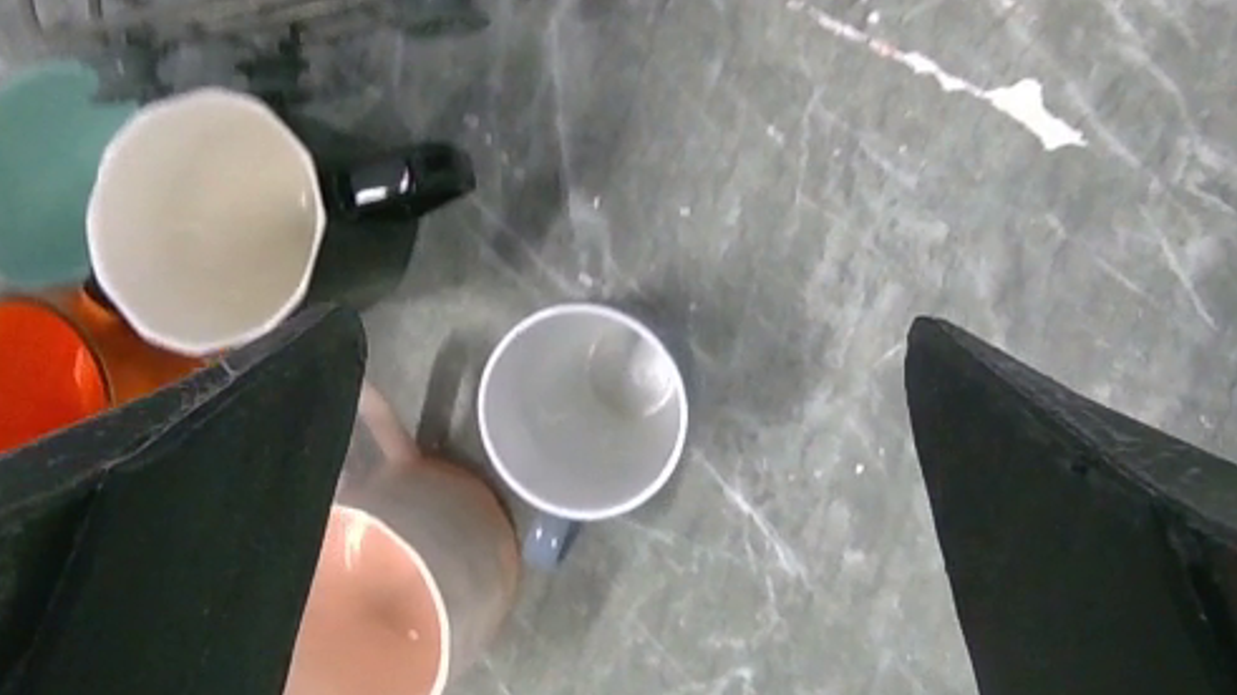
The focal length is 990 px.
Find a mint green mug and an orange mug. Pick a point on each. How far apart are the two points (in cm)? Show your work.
Mint green mug: at (34, 137), depth ≈ 40.3 cm
Orange mug: at (18, 368), depth ≈ 39.3 cm
Difference across the image ≈ 9.4 cm
Depth difference = 40.3 − 39.3 = 1.0 cm
Distance = √(difference across the image² + depth difference²) = √(9.4² + 1.0²) = 9.5 cm
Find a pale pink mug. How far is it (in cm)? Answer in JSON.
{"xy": [404, 545], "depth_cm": 32.2}
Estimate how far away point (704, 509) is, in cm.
39.3
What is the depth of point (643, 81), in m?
0.401
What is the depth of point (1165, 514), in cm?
7.9
